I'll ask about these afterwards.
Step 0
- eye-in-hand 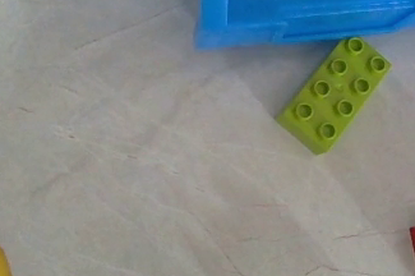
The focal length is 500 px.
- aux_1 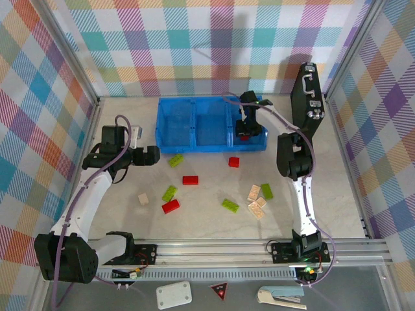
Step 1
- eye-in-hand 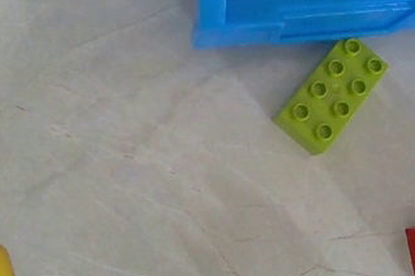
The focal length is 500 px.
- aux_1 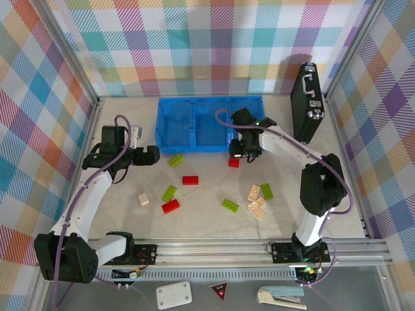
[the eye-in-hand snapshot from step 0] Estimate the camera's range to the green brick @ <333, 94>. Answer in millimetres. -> About 270mm.
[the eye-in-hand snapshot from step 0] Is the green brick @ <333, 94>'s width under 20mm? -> No.
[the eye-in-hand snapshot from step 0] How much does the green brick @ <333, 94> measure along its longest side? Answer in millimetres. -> About 66mm.
